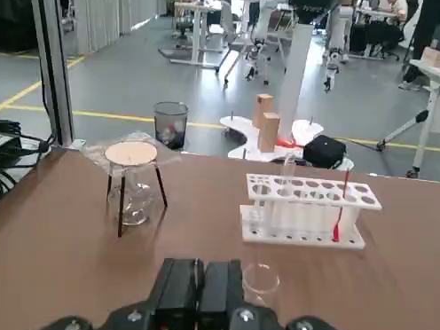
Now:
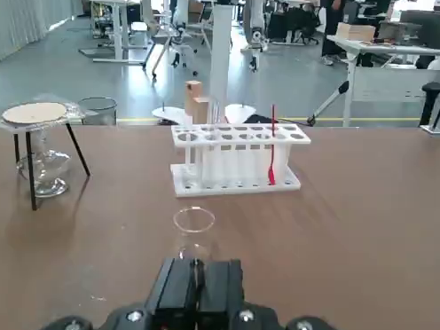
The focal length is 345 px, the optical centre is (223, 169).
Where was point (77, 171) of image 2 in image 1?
[157, 202]
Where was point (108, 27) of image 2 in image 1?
[188, 29]
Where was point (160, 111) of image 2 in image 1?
[228, 120]
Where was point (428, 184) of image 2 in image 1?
out of view
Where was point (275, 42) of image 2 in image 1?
[352, 55]
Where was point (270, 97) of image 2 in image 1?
[339, 116]
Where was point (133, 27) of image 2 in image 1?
[211, 29]
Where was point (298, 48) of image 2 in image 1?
[376, 63]
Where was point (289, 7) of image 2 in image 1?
[372, 19]
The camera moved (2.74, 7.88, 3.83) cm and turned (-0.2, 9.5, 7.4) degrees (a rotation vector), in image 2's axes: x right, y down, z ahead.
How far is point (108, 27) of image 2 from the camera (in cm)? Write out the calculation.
In image 1: (188, 29)
Lens distortion: small
With the camera's turn undone = (188, 29) rotated by (0.2, -9.5, -7.4) degrees = (110, 32)
Parallax in y = 32 - 27 = 5 px, too small to triangulate
Estimated depth ≈ 600.0 cm
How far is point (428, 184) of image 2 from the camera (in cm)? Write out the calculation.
In image 1: out of view, so can't triangulate
Estimated depth ≈ 65.4 cm
